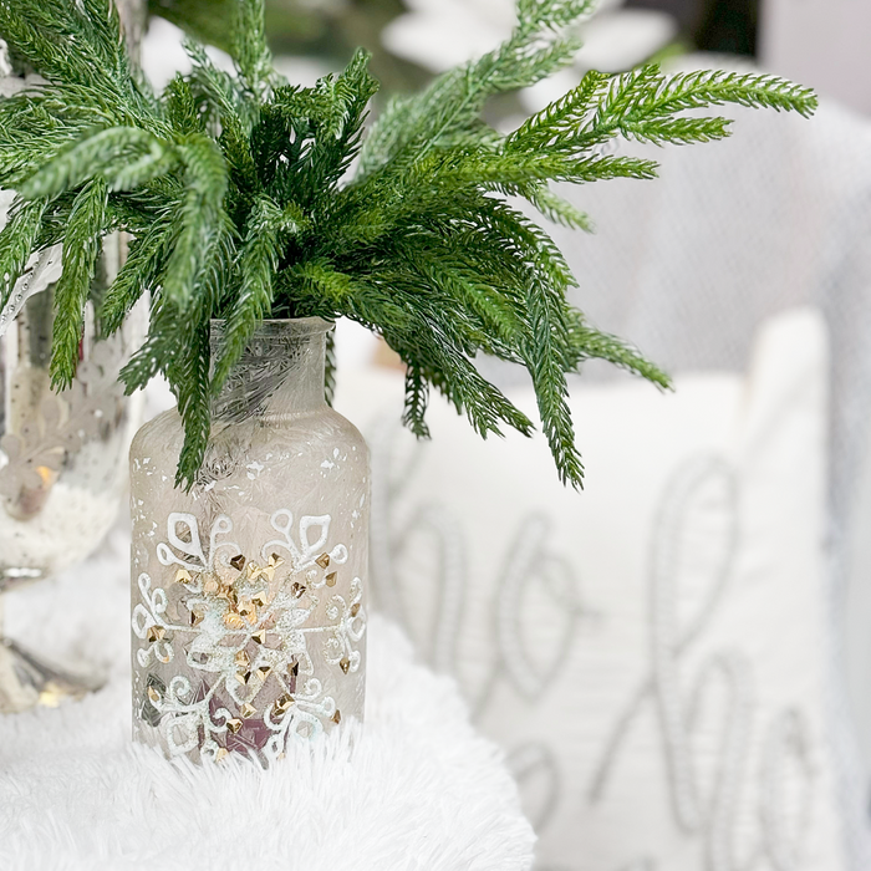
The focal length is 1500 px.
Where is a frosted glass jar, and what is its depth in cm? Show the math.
Location: (250, 560)
Edge pixels: (220, 758), (284, 321)
Apparent size = √((284 − 220)² + (758 − 321)²) = 442 px
True size ≈ 16.7 cm
Distance = focal length × true size / apparent size = 1500 × 16.7 / 442 = 56.7 cm
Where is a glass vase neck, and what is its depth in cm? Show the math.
Location: (274, 370)
Edge pixels: (212, 409), (331, 329)
Apparent size = √((331 − 212)² + (409 − 329)²) = 143 px
True size ≈ 5.4 cm
Distance = focal length × true size / apparent size = 1500 × 5.4 / 143 = 56.6 cm
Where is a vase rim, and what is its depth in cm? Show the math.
Location: (284, 325)
Edge pixels: (209, 322), (335, 326)
Apparent size = √((335 − 209)² + (326 − 322)²) = 126 px
True size ≈ 4.7 cm
Distance = focal length × true size / apparent size = 1500 × 4.7 / 126 = 56.0 cm
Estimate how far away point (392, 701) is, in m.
0.67
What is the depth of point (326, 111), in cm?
54.3
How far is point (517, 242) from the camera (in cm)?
55.4
